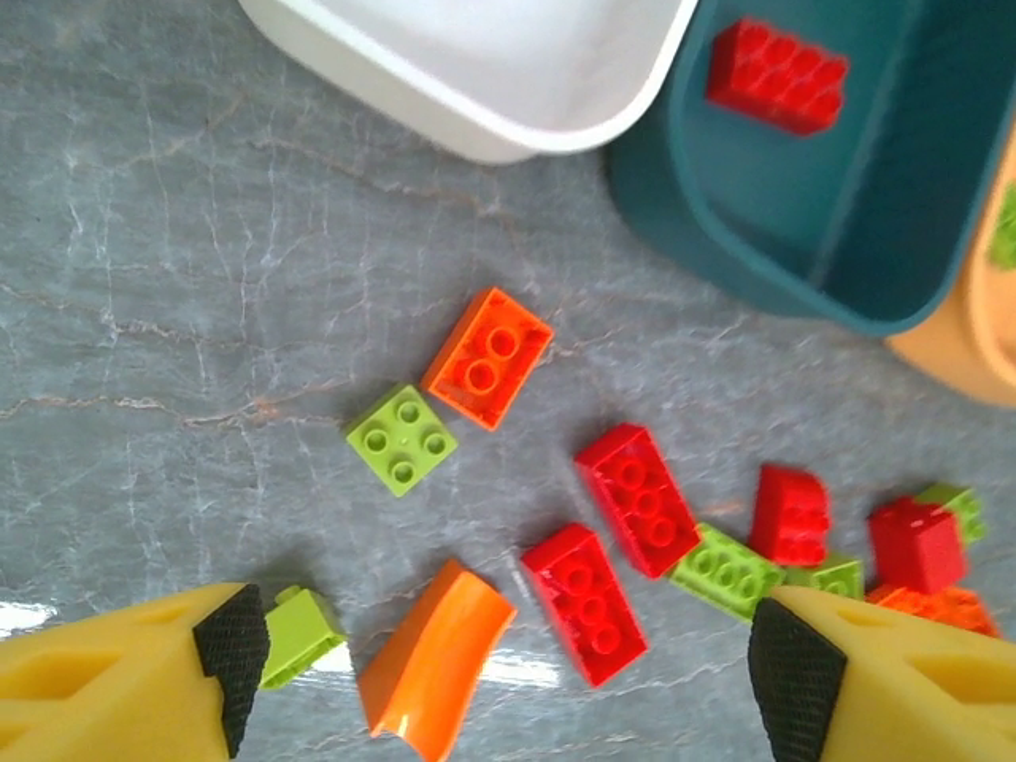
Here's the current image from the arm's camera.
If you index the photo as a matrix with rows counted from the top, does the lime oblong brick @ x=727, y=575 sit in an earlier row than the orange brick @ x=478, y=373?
no
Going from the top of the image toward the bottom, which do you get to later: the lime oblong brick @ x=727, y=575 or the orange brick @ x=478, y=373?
the lime oblong brick
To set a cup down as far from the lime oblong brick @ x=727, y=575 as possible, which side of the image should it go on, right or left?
left
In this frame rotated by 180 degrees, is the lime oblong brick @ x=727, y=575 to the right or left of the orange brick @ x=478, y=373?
left
